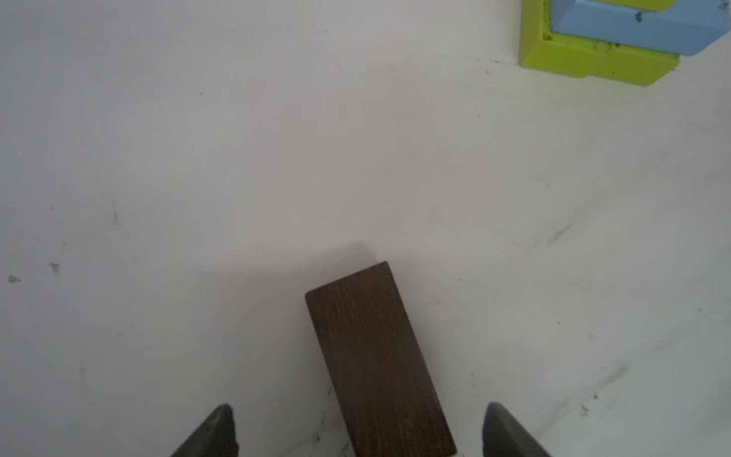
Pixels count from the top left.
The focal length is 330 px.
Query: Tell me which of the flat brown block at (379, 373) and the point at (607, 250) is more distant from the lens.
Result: point at (607, 250)
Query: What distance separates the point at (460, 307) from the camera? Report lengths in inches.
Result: 4.9
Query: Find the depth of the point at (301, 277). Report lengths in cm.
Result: 12.2
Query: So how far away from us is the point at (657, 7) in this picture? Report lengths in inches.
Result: 4.8
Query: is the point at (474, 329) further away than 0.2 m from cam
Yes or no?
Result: no
